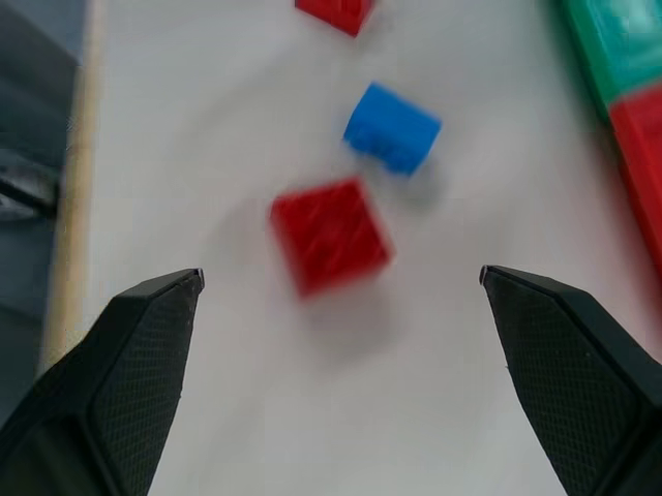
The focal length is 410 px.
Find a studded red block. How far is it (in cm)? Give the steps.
Location: (334, 243)
Endpoints: (314, 188), (348, 281)
Size in pixels = sqrt((348 - 314)^2 + (281 - 188)^2) = 99 px
Real size: about 3.3 cm
Depth = focal length * real size / size in pixels = 410 * 3.3 / 99 = 13.7 cm
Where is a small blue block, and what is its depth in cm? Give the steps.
Location: (389, 129)
Endpoints: (355, 111), (428, 153)
Size in pixels = sqrt((428 - 355)^2 + (153 - 111)^2) = 84 px
Real size: about 3.2 cm
Depth = focal length * real size / size in pixels = 410 * 3.2 / 84 = 15.6 cm
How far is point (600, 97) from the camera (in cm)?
17.3
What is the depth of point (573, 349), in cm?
6.8
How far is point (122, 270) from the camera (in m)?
0.131
